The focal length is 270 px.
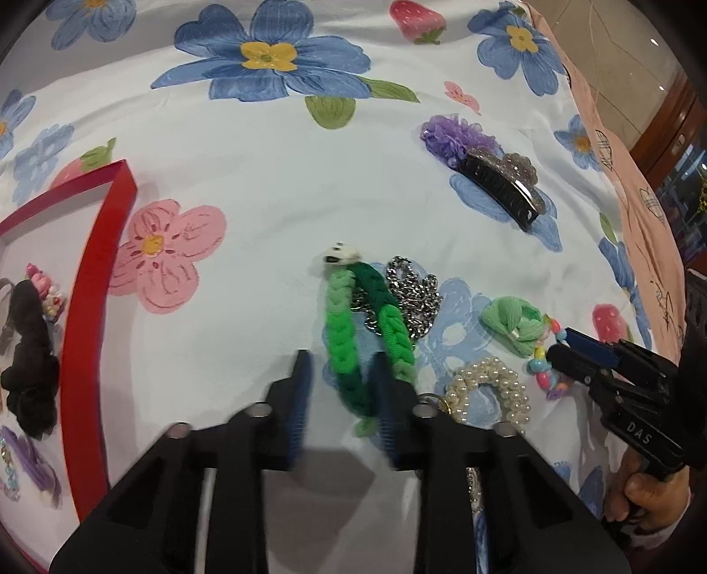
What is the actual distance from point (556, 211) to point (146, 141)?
0.436 m

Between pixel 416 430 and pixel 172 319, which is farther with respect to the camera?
pixel 172 319

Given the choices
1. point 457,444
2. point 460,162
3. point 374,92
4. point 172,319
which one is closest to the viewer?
point 457,444

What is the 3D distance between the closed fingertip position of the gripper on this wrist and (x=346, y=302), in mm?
29

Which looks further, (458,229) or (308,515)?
(458,229)

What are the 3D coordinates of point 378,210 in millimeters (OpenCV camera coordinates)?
(24, -52, 170)

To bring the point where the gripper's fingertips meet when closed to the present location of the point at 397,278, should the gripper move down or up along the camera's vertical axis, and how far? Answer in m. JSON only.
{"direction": "up", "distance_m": 0.041}

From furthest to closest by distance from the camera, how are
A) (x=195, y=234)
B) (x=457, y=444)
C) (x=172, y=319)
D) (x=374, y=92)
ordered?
(x=374, y=92) > (x=195, y=234) > (x=172, y=319) > (x=457, y=444)

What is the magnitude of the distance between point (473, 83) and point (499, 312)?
1.519ft

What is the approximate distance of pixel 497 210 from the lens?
0.664ft

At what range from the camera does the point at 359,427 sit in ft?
0.361

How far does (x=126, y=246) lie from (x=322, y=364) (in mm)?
135

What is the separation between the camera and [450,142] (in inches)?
8.51

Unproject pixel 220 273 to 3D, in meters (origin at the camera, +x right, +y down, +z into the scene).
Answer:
(-0.062, -0.009, 0.131)

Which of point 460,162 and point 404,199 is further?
point 460,162

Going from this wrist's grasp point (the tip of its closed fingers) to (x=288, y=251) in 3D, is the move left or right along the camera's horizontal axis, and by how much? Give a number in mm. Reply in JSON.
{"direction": "left", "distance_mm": 28}

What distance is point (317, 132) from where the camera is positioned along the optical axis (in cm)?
19.3

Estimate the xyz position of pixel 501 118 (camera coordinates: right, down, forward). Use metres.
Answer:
(0.294, -0.316, 0.360)

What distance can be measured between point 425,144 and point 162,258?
0.801ft

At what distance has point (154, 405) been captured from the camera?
94 millimetres

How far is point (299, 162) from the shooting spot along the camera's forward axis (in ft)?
0.574

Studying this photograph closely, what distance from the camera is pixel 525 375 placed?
13.5cm

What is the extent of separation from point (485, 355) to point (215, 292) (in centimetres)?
15.1

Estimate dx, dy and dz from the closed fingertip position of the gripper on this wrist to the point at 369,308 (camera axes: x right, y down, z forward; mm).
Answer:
(15, -26, 8)

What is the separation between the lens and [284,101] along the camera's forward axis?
20.1 cm

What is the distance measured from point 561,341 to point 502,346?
70mm

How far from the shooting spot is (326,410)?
0.364 feet
